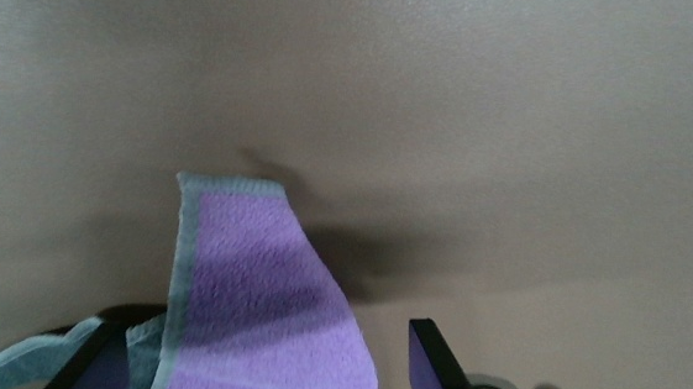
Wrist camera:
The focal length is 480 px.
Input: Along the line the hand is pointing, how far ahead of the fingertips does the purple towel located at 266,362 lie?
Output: 1.0 centimetres
